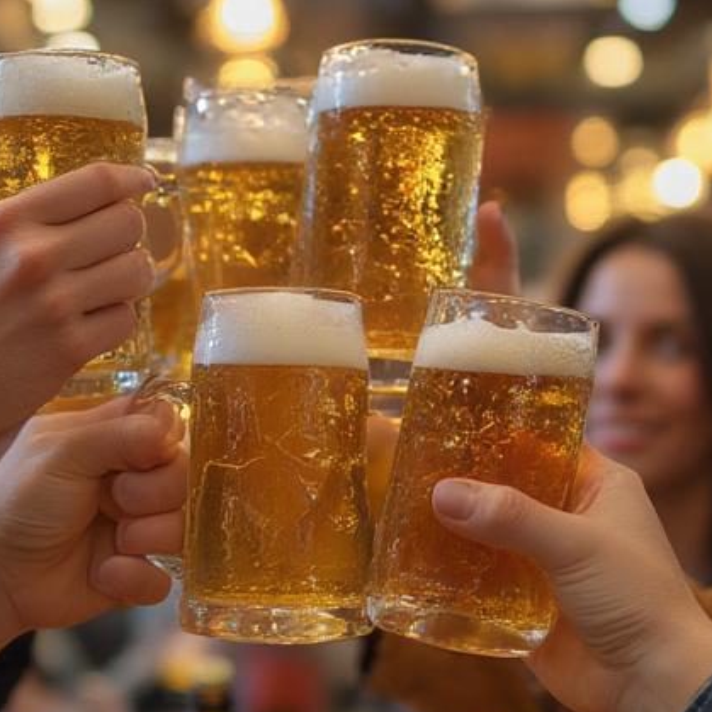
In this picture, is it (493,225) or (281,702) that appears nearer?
(493,225)

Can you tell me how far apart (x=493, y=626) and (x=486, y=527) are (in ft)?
0.31

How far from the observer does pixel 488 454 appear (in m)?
1.42

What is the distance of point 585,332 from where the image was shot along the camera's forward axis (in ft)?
4.85

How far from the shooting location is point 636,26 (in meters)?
13.2

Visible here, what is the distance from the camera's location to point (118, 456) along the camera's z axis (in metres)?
1.67

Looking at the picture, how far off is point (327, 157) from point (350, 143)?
0.08 ft

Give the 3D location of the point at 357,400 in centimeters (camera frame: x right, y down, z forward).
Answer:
(0, 3, 146)

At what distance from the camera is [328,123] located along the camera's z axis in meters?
1.60

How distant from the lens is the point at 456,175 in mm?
1613

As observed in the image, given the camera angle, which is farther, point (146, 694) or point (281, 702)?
point (146, 694)

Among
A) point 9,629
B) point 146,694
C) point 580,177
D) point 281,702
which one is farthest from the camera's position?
point 580,177

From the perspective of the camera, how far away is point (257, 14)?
653cm

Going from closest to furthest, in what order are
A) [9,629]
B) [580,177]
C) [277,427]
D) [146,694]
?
[277,427] → [9,629] → [146,694] → [580,177]

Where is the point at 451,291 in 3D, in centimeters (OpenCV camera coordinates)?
(7, -4, 145)

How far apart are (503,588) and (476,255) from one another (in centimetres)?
65

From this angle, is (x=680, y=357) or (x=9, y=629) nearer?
(x=9, y=629)

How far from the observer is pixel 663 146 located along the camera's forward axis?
1524 cm

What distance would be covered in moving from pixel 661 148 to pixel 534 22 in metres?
5.97

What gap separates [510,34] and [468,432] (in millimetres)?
8326

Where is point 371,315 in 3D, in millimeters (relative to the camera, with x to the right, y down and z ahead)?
(12, -31, 1586)

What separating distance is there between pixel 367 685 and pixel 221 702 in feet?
0.97

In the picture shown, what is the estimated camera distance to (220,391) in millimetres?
1448
